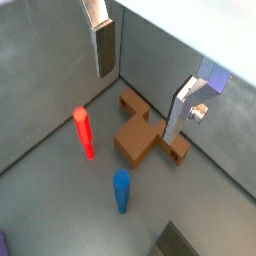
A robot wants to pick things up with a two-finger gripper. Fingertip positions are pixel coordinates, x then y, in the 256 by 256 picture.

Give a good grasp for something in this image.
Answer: [[107, 191], [136, 190]]

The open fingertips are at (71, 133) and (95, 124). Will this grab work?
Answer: Yes

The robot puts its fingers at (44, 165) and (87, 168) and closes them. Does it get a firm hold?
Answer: No

